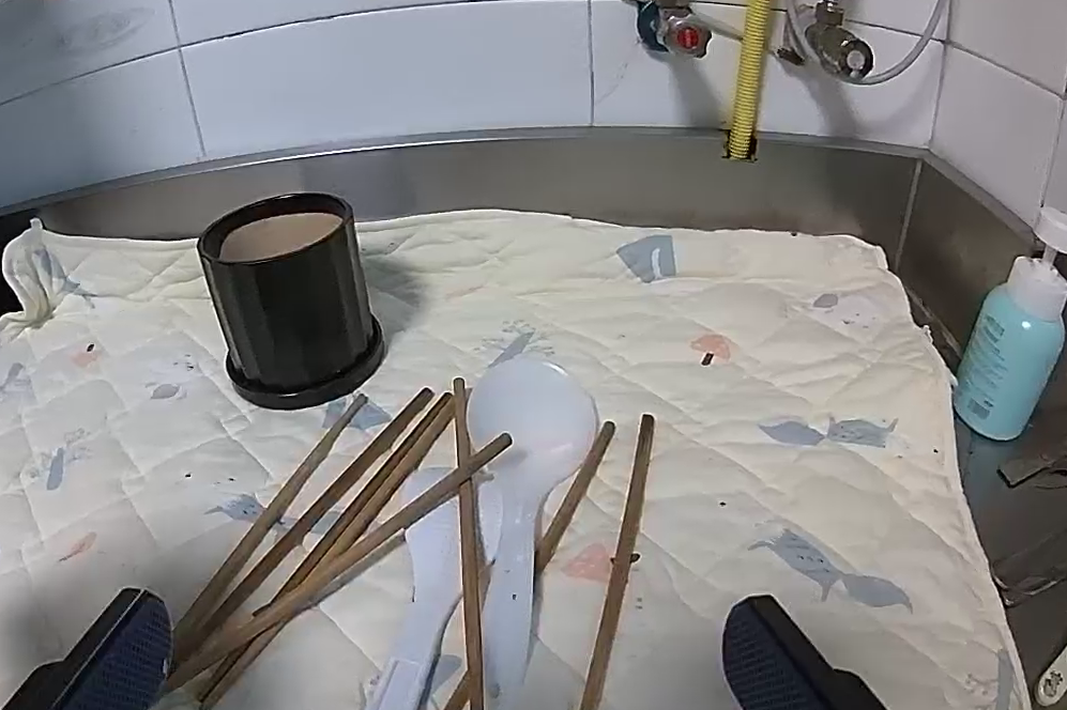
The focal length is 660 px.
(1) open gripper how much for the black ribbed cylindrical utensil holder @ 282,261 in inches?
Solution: 3.8
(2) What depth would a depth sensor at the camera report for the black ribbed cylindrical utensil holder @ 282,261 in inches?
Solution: 14.3
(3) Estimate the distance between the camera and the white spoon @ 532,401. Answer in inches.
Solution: 15.8
